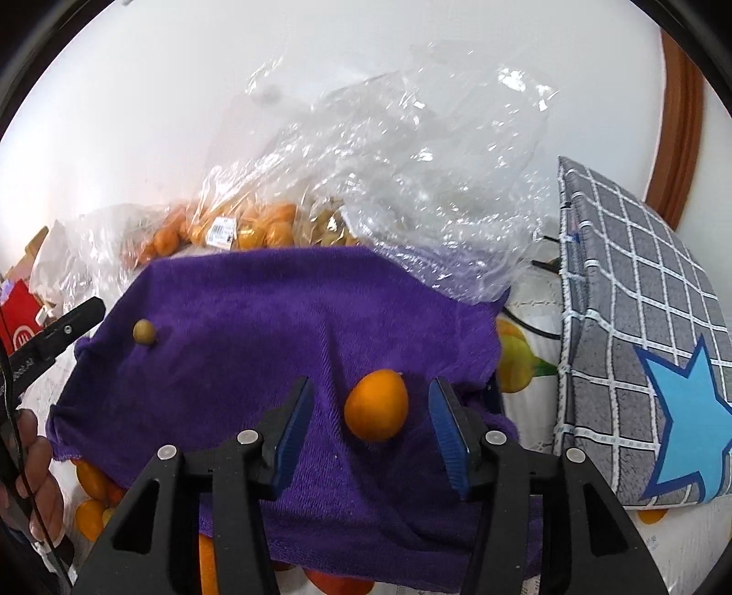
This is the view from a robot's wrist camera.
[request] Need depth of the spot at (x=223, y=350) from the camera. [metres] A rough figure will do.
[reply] About 0.19 meters from the camera.
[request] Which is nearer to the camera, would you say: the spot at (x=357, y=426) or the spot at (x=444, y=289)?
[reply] The spot at (x=357, y=426) is closest.
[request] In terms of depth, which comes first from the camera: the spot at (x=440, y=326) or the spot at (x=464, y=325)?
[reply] It looks like the spot at (x=464, y=325) is nearer.
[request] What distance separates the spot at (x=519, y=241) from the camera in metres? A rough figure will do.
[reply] Approximately 0.17 meters.
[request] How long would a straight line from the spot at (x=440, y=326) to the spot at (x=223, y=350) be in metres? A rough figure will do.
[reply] approx 0.16 meters
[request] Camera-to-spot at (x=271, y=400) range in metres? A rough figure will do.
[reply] Its depth is about 0.16 meters.
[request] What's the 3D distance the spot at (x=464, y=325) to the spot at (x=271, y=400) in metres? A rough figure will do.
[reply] Estimated: 0.13 meters.
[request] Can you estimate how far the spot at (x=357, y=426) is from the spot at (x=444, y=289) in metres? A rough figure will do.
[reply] 0.10 meters
